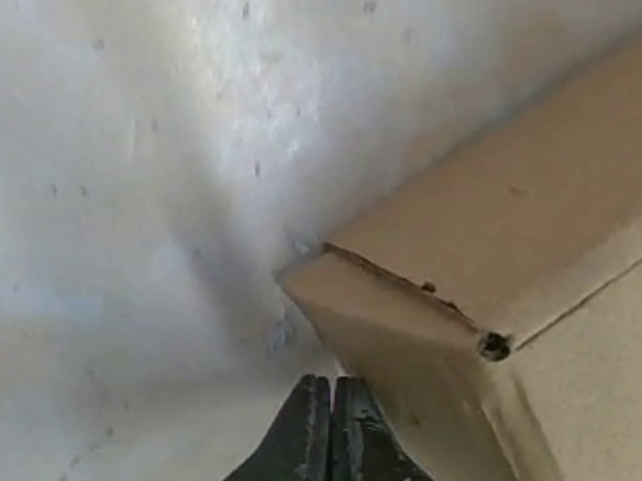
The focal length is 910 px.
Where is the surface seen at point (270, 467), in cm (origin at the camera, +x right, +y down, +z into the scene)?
(-0.6, 2.6, 10.2)

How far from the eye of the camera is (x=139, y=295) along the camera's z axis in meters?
0.140

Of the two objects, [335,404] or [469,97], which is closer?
[335,404]

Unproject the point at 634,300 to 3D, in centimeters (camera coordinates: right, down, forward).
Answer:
(4.0, 0.8, 11.5)

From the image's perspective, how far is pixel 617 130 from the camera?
0.141 m

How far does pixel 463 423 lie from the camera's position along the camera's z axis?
0.120m

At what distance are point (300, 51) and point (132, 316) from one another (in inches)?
1.94

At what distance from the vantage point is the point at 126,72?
13.4cm

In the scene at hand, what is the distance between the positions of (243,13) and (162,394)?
61mm

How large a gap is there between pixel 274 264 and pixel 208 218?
0.014 meters

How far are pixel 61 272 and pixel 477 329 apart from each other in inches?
2.48

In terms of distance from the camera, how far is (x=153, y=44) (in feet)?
0.442

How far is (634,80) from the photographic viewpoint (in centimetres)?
15.4

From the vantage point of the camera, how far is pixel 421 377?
12.5cm

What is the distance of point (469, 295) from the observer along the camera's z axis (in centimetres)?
11.6

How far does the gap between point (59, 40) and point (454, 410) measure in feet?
0.248

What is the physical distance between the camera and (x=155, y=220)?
13.9 centimetres

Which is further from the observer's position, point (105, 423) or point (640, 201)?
point (105, 423)

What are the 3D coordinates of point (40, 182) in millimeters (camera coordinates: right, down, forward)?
(-40, -8, 131)

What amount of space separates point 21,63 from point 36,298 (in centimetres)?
3.4
